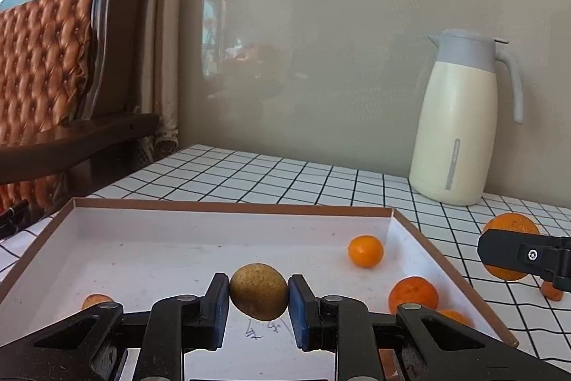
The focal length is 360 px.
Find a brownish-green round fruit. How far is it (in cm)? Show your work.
Position in the image: (259, 289)
Opposite edges: (259, 263), (259, 320)
Apparent size = 320 − 263 = 57 px
Physical size ≈ 2.3 cm
Depth = focal length × physical size ÷ apparent size = 360 × 2.3 ÷ 57 = 14.5 cm
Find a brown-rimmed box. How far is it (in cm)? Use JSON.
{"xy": [231, 208], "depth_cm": 34.0}
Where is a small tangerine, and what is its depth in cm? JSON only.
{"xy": [366, 250], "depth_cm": 31.9}
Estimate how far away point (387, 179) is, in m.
0.590
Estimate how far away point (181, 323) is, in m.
0.089
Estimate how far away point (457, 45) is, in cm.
43.4
